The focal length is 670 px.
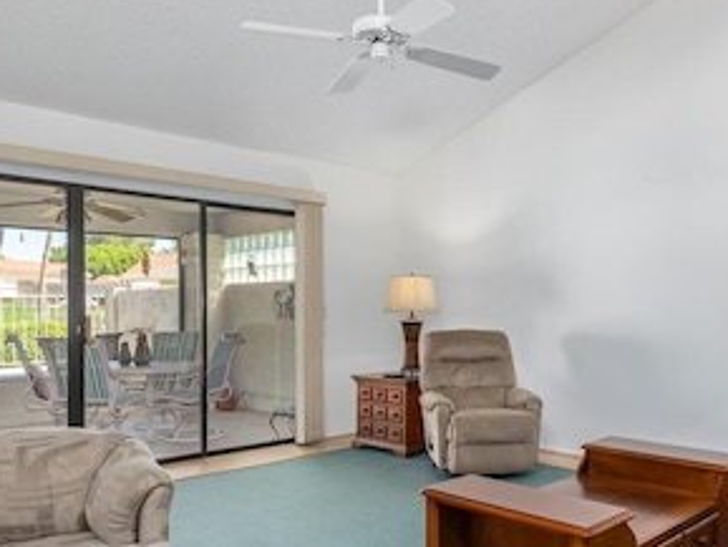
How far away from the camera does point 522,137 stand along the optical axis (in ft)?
18.1

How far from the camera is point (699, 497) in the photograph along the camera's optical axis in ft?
8.79

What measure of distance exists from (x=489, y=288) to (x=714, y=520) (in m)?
3.35

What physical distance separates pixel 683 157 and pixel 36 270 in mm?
4692

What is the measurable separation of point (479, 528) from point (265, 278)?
4.06m

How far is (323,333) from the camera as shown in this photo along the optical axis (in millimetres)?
6194

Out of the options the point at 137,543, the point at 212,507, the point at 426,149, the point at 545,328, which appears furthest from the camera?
the point at 426,149

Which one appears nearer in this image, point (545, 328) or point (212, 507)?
point (212, 507)

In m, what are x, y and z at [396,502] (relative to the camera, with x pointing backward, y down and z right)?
(-4.09, 1.42, 0.23)

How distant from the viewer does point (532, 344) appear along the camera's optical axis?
5.41 meters

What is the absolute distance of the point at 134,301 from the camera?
556 cm

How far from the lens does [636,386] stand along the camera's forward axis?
4560 mm

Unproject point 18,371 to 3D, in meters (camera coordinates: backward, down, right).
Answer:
(-5.67, 0.79, -2.59)

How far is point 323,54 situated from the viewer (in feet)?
15.2

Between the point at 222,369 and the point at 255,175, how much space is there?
165cm

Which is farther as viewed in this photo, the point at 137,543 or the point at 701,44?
the point at 701,44

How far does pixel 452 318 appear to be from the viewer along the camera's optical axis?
6147mm

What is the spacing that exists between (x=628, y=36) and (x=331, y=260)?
313 centimetres

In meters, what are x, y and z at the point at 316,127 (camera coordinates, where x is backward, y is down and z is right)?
(-5.64, -1.15, -0.32)

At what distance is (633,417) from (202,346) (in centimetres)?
346

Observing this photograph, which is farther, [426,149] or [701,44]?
[426,149]

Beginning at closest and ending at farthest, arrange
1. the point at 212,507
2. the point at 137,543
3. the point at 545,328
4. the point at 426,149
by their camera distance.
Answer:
1. the point at 137,543
2. the point at 212,507
3. the point at 545,328
4. the point at 426,149

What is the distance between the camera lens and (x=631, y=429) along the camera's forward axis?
4.57m
